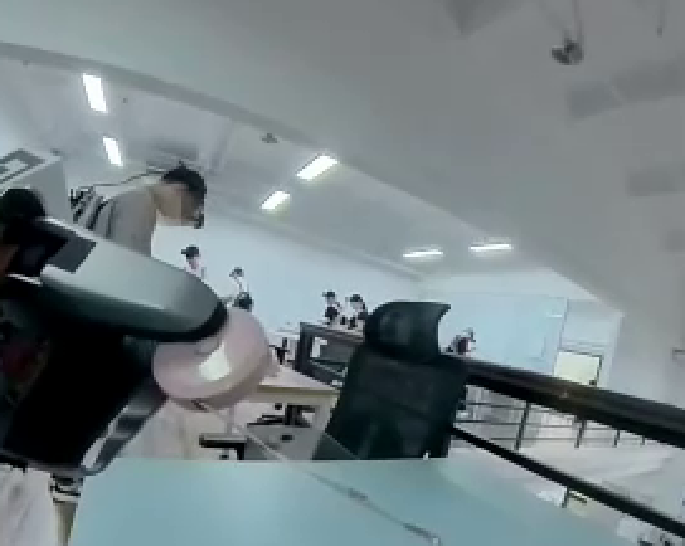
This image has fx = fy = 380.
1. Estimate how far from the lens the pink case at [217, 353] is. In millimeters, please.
154 mm or so.
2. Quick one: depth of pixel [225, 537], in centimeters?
39.1 cm, roughly.
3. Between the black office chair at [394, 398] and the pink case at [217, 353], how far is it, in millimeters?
Around 944 mm.
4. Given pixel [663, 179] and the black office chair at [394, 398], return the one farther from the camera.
Pixel [663, 179] is further.
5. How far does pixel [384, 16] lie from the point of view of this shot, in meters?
It's 2.565 m away.
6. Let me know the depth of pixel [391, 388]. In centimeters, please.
Estimated at 104.9 cm.
